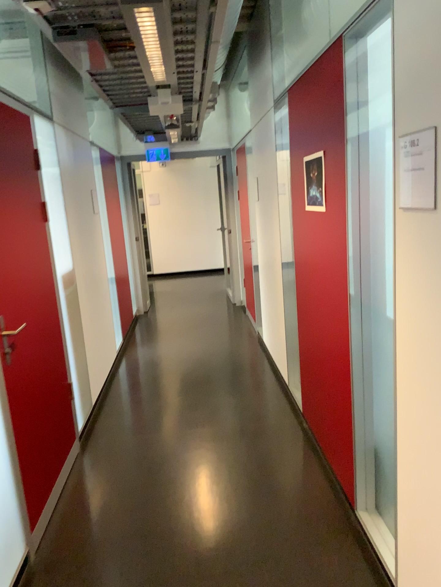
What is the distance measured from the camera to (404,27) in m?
1.31

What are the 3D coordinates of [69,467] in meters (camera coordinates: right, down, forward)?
(-0.91, 1.09, 2.94)

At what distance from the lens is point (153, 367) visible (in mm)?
4664

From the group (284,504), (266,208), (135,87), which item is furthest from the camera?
(266,208)

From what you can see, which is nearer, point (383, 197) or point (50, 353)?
point (383, 197)

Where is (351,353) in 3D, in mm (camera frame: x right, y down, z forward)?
(580, 291, 2146)

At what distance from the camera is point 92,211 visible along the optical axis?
4223 mm

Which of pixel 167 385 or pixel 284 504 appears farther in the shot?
pixel 167 385

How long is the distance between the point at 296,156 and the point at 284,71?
3.65 ft

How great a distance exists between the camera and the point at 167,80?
111 inches

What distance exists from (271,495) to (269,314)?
2037 mm

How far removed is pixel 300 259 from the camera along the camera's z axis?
2.81 metres

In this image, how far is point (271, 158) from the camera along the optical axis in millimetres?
4016

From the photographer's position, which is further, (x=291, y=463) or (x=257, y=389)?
(x=257, y=389)

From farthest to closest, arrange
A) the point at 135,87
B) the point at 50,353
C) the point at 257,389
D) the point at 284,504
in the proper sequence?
the point at 257,389 → the point at 135,87 → the point at 50,353 → the point at 284,504

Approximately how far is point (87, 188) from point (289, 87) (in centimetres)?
203

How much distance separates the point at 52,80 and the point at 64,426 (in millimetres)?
2408

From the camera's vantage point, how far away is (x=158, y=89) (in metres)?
3.21

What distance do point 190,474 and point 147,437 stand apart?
1.90 feet

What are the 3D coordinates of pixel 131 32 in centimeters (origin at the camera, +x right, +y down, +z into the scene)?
(-39, -114, 217)

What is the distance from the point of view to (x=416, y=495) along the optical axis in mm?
1559

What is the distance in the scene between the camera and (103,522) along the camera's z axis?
2.42 m

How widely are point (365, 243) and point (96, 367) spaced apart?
2.64 metres
